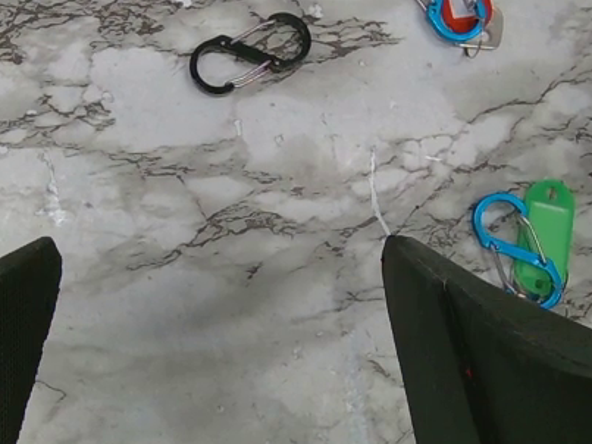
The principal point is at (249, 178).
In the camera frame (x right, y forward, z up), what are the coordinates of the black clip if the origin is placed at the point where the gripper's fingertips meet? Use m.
[0.015, 0.079, 0.064]
